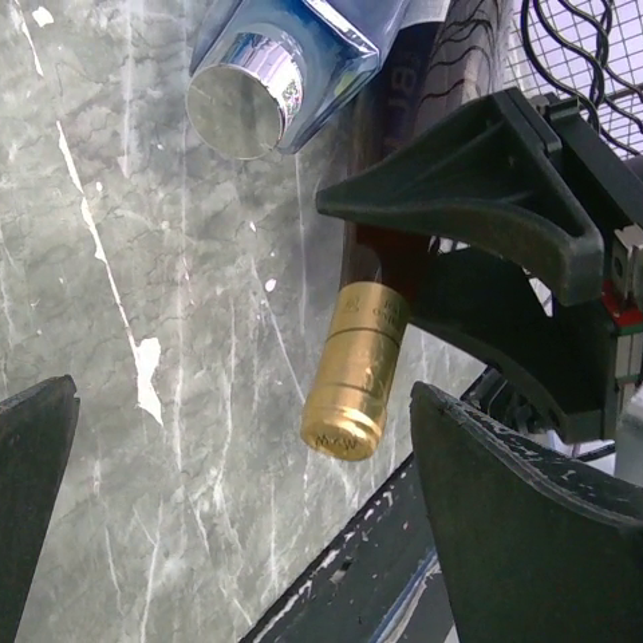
Question: Determine the physical width of the silver cap at 244,90. Roughly is fine.
Answer: 32 millimetres

Question: distance from the blue bottle at 288,56 to the wine bottle at 382,253? Roughly is fine.
Answer: 85 millimetres

